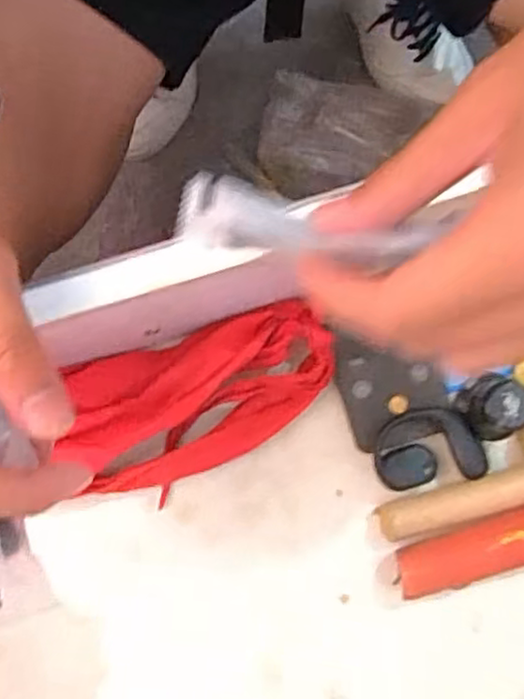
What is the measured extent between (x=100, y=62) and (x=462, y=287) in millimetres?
337

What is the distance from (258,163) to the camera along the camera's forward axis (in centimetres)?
70.3

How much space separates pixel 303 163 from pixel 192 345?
0.40 meters

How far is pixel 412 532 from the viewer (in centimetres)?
32.8

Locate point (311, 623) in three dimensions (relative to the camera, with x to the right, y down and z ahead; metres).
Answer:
(0.024, 0.131, 0.340)

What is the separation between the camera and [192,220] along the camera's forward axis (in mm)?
236

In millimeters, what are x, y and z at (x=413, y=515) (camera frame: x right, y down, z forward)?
(72, 77, 331)

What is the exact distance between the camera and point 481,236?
16.4cm

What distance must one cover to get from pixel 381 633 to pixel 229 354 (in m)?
0.15

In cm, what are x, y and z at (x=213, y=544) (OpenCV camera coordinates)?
(-2.5, 9.6, 34.7)

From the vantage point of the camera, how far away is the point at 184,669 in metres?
0.34

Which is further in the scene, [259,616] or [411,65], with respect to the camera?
[411,65]

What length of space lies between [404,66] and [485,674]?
1.944ft

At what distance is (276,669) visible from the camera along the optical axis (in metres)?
0.34

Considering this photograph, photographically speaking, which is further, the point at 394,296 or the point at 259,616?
the point at 259,616

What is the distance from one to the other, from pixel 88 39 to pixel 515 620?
402 mm

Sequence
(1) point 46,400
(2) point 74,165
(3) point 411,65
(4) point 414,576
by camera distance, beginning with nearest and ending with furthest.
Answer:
(1) point 46,400, (4) point 414,576, (2) point 74,165, (3) point 411,65

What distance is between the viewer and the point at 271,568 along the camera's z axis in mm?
345

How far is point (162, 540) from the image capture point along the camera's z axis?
34.8 centimetres

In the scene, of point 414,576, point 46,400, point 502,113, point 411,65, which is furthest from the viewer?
point 411,65

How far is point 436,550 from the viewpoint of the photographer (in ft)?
1.06

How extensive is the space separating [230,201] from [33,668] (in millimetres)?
253

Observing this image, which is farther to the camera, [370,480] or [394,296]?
[370,480]
